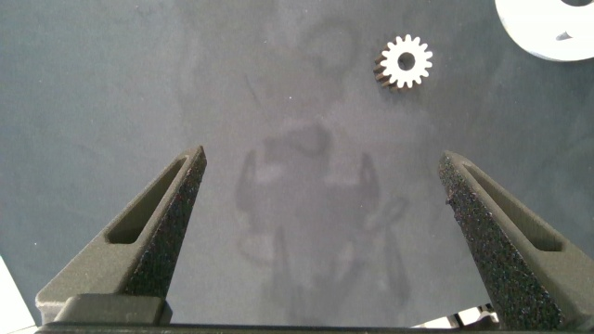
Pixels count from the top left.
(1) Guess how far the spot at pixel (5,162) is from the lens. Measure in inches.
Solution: 11.2 in
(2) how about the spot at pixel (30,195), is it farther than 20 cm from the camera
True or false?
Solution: true
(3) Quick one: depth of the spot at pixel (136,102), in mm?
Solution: 276 mm
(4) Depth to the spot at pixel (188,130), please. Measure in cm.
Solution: 28.0 cm
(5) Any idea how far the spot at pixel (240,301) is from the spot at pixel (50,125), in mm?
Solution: 248 mm
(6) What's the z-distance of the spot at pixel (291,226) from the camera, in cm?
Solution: 29.4 cm
